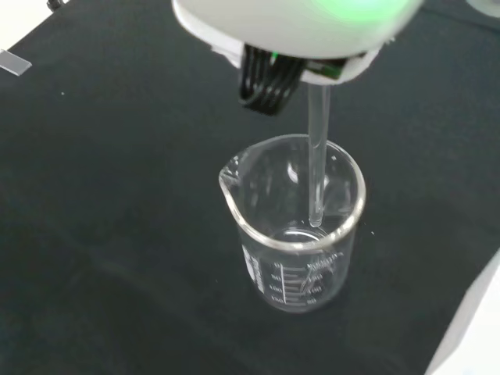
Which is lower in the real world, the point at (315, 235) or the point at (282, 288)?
point at (315, 235)
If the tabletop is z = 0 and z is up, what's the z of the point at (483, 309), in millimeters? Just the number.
85
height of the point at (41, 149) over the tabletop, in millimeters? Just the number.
0
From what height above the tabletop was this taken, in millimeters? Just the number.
291
